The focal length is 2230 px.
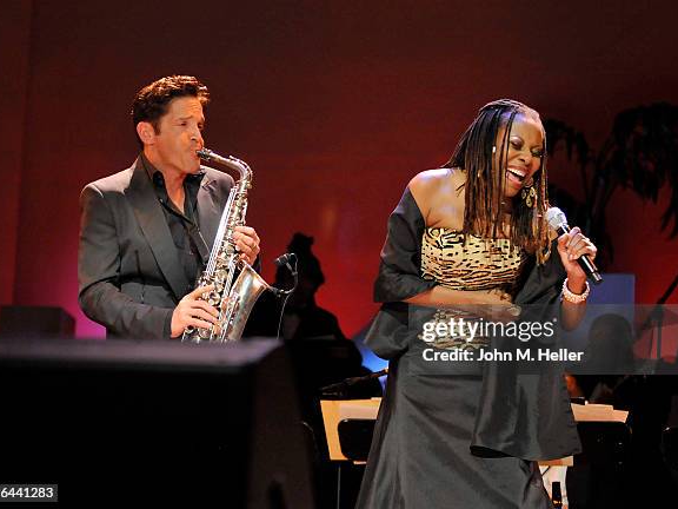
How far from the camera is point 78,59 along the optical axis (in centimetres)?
1446

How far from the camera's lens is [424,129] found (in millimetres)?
14741

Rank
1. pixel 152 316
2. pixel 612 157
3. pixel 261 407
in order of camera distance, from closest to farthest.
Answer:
pixel 261 407 < pixel 152 316 < pixel 612 157

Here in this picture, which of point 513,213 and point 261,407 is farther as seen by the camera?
point 513,213

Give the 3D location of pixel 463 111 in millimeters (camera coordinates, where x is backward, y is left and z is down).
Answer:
(-14740, -822, -947)

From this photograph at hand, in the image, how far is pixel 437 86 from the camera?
14.7 m

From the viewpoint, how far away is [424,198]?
6.45m

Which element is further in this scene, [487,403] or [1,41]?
[1,41]

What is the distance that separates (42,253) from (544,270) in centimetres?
832

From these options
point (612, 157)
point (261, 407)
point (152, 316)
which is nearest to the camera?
point (261, 407)

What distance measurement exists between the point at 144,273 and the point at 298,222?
8.23 m

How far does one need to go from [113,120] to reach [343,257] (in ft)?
5.80

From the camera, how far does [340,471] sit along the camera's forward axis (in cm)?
1020

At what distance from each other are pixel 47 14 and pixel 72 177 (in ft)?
3.48

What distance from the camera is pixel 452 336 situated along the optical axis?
252 inches

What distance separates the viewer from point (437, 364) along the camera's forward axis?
6.38 meters

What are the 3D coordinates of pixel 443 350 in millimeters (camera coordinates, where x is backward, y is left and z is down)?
(-6382, -299, 275)

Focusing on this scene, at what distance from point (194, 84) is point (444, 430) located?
4.41 feet

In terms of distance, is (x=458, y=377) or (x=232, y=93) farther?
(x=232, y=93)

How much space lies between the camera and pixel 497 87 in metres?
14.8

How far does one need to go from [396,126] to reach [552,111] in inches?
41.3

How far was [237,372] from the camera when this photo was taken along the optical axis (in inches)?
72.8

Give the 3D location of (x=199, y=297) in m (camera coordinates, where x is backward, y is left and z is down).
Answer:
(-6.11, 0.38, 0.12)
